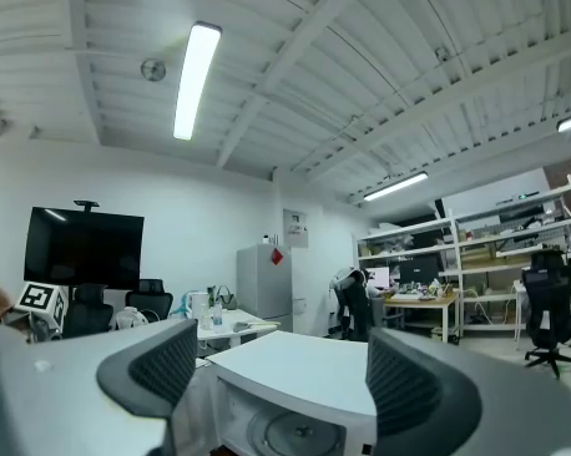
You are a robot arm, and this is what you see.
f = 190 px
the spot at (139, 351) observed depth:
0.046 meters
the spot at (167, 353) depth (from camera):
0.059 meters
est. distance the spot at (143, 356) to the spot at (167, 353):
0.015 meters
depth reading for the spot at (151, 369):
0.048 meters
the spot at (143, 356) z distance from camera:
0.046 meters
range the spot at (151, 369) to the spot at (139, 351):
0.009 meters
